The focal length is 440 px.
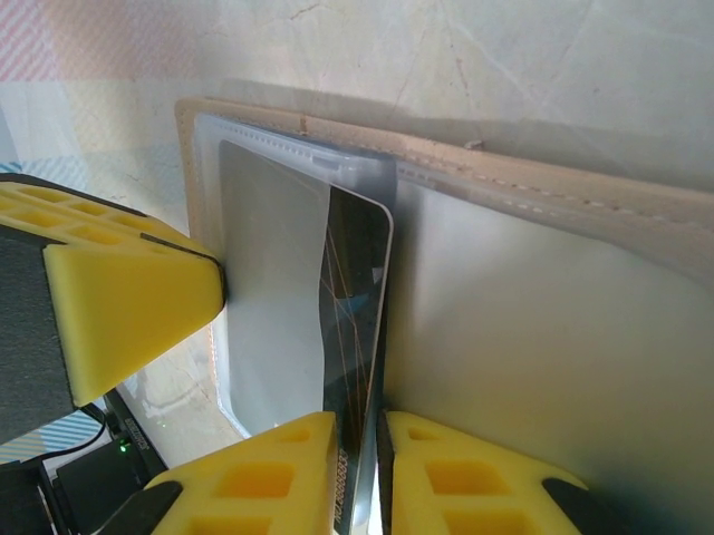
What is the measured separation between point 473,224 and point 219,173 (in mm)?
80

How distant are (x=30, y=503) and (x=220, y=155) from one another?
14.30 inches

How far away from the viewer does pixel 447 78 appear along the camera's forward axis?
0.065 meters

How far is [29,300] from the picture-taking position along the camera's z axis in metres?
0.087

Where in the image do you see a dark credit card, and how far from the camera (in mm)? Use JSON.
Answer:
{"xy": [357, 291], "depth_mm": 82}

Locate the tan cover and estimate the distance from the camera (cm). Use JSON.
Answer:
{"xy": [557, 201], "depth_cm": 5.9}

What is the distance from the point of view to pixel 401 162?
0.077m

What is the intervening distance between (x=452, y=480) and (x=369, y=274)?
0.121 feet

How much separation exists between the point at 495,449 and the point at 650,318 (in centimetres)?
3.2

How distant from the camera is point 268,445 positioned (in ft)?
0.243

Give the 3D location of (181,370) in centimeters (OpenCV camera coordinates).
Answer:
(-9.0, 5.3, 22.9)

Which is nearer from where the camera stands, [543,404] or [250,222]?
[543,404]

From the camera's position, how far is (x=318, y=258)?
0.090 meters

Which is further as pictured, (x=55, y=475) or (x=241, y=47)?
(x=55, y=475)

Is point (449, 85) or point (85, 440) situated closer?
point (449, 85)

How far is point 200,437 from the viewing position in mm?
241

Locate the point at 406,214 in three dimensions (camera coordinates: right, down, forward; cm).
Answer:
(1.0, -1.0, 7.9)

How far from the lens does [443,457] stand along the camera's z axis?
2.76 inches

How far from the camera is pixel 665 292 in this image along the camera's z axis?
0.172ft
